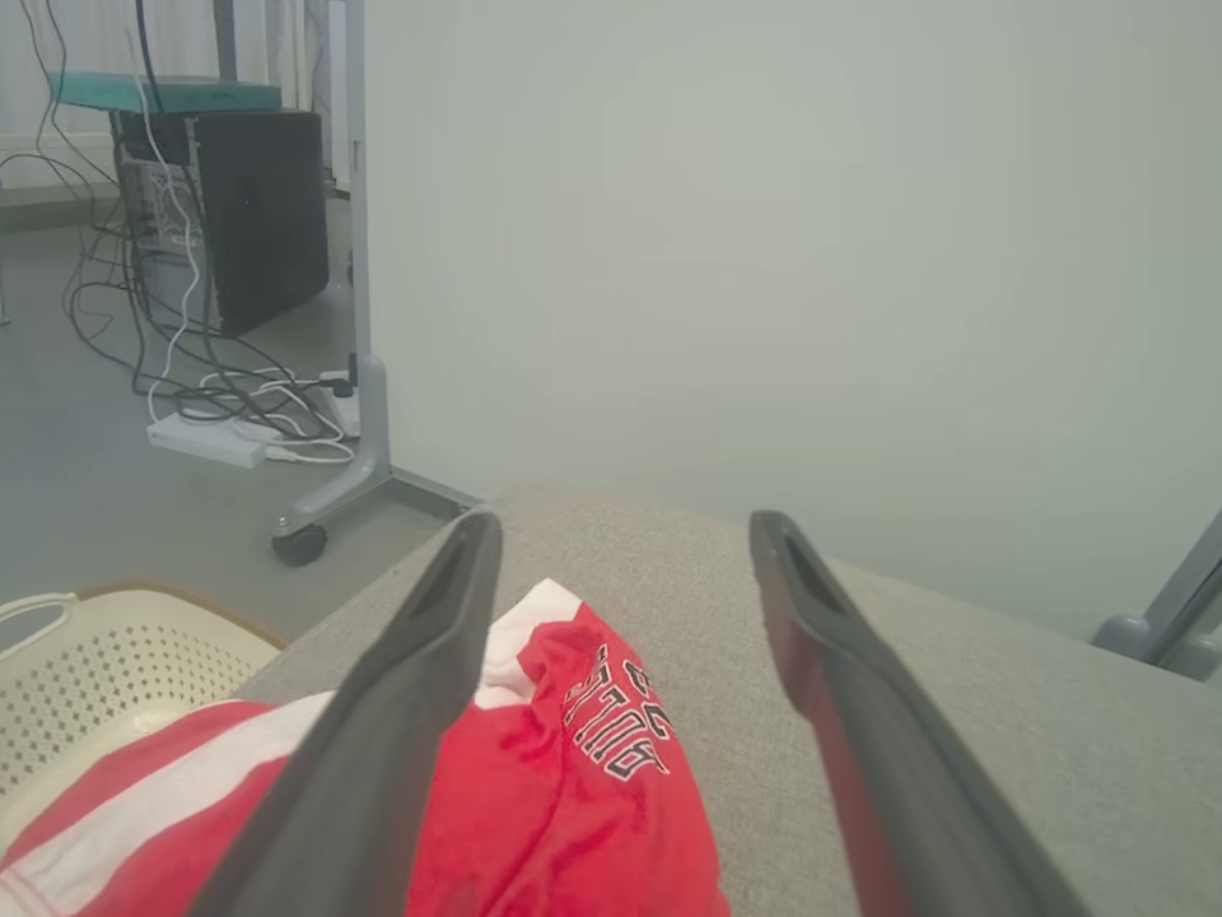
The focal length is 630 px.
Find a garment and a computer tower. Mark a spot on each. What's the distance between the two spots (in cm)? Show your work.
Garment: pixel (567, 832), depth ≈ 16.9 cm
Computer tower: pixel (245, 170), depth ≈ 138.1 cm
Difference in the image plane ≈ 119.3 cm
Depth difference = 138.1 - 16.9 = 121.2 cm
Straight-line distance = √(difference in the image plane² + depth difference²) = √(119.3² + 121.2²) = 170.1 cm
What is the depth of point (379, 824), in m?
0.060
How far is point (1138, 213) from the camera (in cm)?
49.2
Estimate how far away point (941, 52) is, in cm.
49.5
